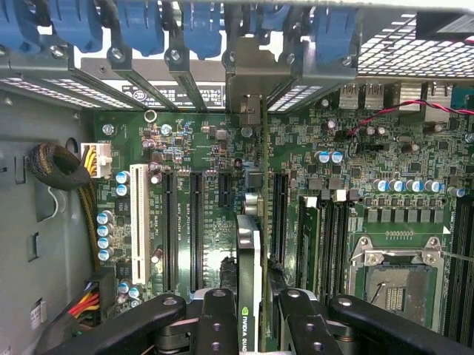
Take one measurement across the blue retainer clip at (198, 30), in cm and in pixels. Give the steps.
Real span ≈ 1.1 cm
Edge pixels: (183, 30), (219, 30)
Span in the image = 219 - 183 = 36 px
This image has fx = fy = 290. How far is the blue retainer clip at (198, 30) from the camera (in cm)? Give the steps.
Distance from the camera = focal length · real span / span in the image = 290 · 1.1 / 36 = 8.9 cm
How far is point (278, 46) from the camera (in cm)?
10.3
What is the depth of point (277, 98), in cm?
15.3
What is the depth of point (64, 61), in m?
0.101
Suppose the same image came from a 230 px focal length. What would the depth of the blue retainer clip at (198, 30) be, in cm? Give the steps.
Distance from the camera = focal length · real span / span in the image = 230 · 1.1 / 36 = 7.0 cm
